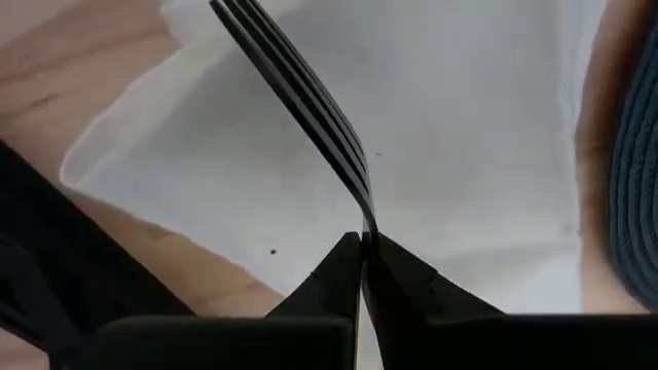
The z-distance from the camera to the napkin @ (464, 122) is 11.9 cm.
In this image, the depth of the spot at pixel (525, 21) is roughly 9.9 cm.
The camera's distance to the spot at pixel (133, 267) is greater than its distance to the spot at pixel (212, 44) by 6.4 cm.
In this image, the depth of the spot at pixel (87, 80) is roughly 11.6 cm.
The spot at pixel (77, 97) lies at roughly 12.0 cm from the camera.
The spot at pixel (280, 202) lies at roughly 14.6 cm from the camera.
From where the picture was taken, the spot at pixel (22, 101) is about 12.2 cm away.
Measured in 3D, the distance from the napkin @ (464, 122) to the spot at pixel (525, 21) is 3.5 cm.
